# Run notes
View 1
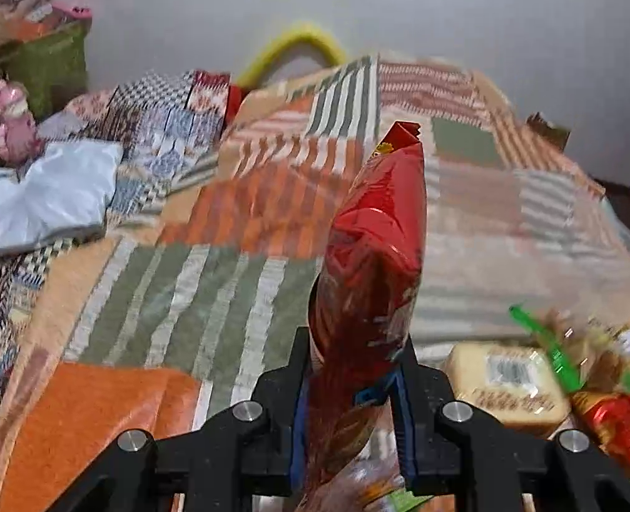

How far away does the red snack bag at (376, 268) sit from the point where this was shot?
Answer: ~7.2 centimeters
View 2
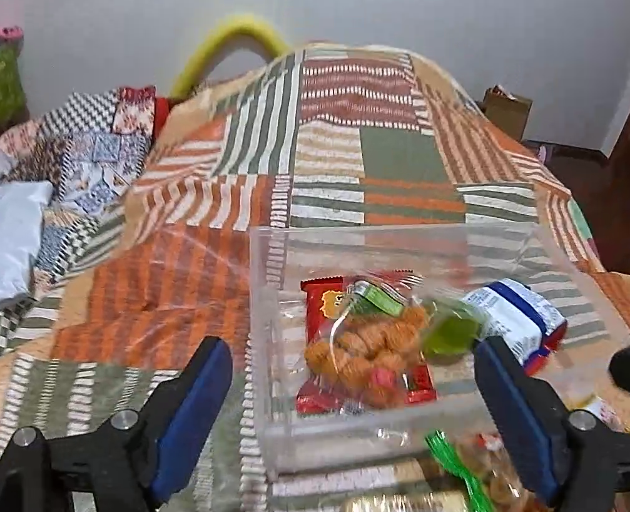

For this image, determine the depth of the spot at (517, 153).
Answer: ~53.8 centimeters
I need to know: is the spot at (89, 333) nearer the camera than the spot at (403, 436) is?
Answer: no
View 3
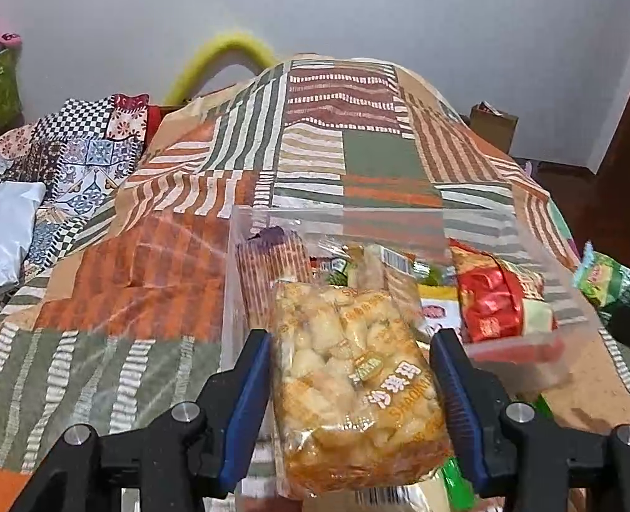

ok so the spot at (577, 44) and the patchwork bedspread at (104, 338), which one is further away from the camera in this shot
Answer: the spot at (577, 44)
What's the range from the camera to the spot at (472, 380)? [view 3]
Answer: ~9.0 centimeters
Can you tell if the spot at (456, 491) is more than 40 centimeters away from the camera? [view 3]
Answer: no
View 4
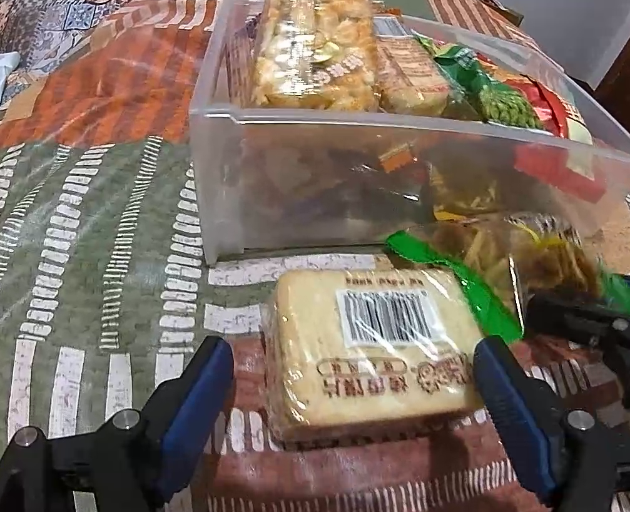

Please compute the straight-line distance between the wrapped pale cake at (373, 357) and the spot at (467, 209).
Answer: ~9.8 centimeters
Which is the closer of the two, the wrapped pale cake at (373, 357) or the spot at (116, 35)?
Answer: the wrapped pale cake at (373, 357)
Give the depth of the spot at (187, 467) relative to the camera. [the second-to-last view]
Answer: ~6.5 centimeters
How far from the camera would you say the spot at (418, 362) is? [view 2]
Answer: ~23.6 centimeters
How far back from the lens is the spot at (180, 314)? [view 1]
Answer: ~25.9 centimeters
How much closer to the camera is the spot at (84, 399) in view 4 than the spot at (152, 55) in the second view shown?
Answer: 115.9 centimeters
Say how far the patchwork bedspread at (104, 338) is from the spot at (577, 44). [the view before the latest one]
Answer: ~219.6 centimeters
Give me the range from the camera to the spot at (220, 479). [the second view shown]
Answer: ~20.7 centimeters
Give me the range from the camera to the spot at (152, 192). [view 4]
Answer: ~18.5 centimeters
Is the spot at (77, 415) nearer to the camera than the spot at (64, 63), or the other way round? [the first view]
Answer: the spot at (77, 415)
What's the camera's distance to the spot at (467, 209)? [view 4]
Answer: ~17.4 centimeters
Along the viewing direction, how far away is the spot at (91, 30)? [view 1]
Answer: ~128.7 centimeters
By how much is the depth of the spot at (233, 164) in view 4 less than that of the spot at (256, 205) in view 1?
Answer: 26.0 centimeters
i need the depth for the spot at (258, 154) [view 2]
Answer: ~46.2 centimeters
